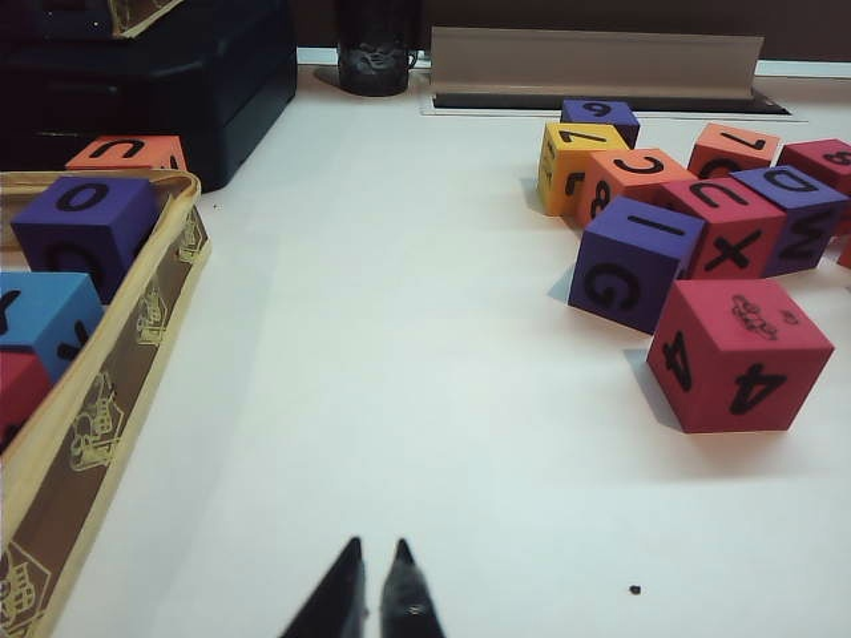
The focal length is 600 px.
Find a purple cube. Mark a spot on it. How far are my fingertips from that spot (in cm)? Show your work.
Where the fingertips would meet: at (377, 562), depth ~ 9.5 cm
Purple cube: at (811, 205), depth ~ 35.6 cm
Forward = object depth - fingertip depth = 35.6 - 9.5 = 26.1 cm
Right of the fingertips ~ 22.9 cm
Down from the fingertips ~ -10.6 cm
Total distance = sqrt(forward**2 + right**2 + down**2) = sqrt(26.1**2 + 22.9**2 + (-10.6)**2) = 36.3 cm
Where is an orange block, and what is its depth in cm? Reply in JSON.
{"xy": [725, 149], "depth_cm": 41.5}
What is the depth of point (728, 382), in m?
0.257
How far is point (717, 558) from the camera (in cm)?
22.7
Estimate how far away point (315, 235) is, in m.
0.406
